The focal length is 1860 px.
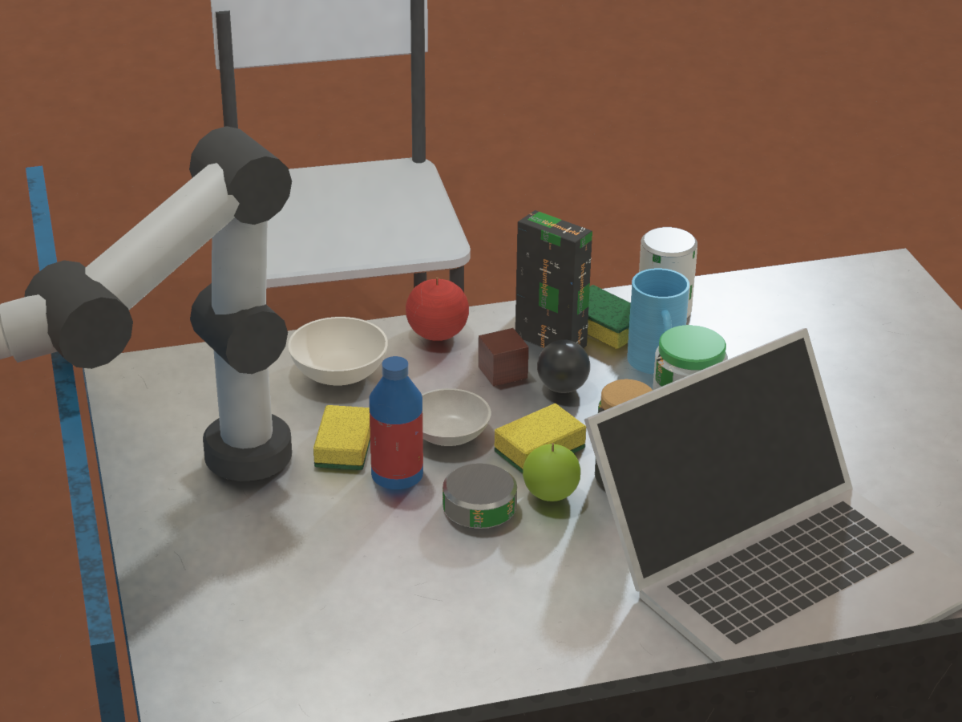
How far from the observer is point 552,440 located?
2.195 metres

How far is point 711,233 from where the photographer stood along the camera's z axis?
4524 millimetres

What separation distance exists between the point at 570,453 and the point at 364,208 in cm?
161.9

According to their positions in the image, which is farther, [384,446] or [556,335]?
[556,335]

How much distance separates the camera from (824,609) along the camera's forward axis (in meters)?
1.981

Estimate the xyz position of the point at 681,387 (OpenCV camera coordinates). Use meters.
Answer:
(0.220, 0.029, 2.043)

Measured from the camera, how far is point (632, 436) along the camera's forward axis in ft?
6.586

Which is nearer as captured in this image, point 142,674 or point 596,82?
point 142,674

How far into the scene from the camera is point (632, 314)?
2.349m

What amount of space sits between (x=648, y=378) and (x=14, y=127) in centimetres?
305.3

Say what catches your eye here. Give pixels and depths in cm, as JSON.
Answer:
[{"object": "bowl", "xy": [453, 416], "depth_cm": 228.1}, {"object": "cube", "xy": [503, 356], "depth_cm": 232.6}]

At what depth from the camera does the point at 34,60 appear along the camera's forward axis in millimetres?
5319

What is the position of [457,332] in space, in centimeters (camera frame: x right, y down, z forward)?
(-3.1, -3.7, 241.4)

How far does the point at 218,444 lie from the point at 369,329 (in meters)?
0.299

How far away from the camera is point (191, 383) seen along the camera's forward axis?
234.4 centimetres

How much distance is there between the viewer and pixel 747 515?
6.823 feet

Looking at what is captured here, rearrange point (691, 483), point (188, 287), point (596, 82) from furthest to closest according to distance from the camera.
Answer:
point (596, 82) > point (188, 287) > point (691, 483)

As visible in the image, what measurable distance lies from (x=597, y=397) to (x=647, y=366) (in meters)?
0.086
